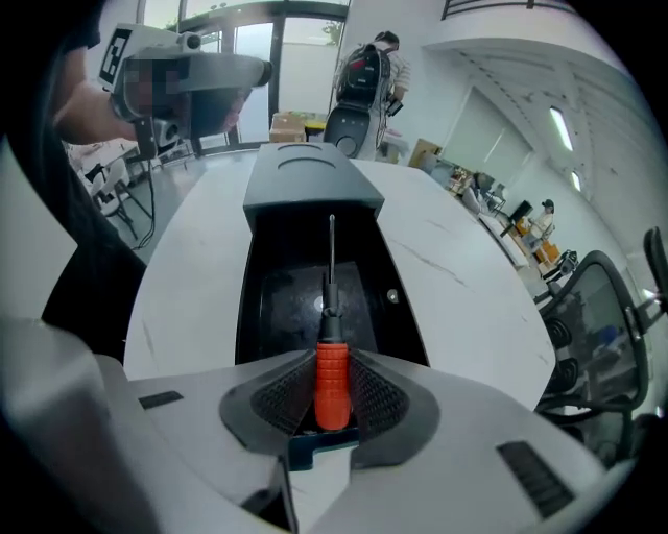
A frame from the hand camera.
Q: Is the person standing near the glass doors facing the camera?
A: No, the person is facing away.
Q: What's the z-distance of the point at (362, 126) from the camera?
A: approx. 797 mm
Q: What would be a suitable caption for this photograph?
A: A gripper works at a pale table in a bright indoor workspace.
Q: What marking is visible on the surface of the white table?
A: The tabletop bears thin, marble-like veins.
